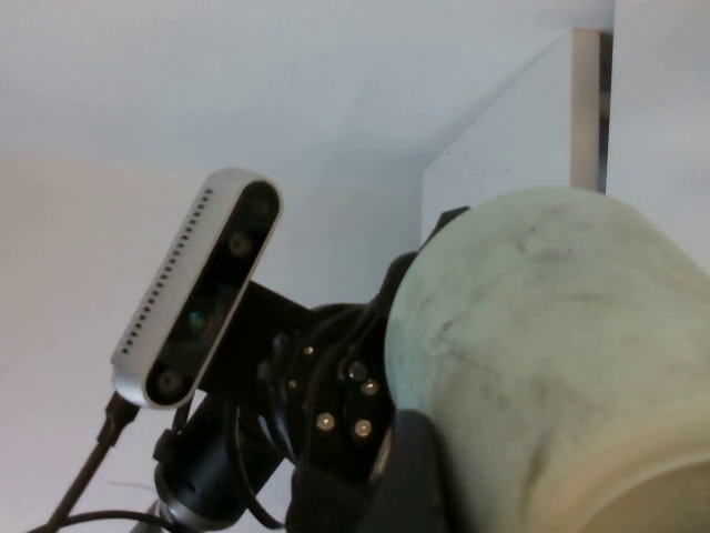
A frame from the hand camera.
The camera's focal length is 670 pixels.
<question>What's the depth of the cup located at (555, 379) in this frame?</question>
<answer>Roughly 10.4 cm</answer>
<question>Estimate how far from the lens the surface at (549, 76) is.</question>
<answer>Roughly 85.8 cm</answer>
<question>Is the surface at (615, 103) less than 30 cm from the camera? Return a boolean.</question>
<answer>False</answer>
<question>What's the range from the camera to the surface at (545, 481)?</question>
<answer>Roughly 9.5 cm</answer>
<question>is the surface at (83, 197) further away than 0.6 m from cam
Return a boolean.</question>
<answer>True</answer>
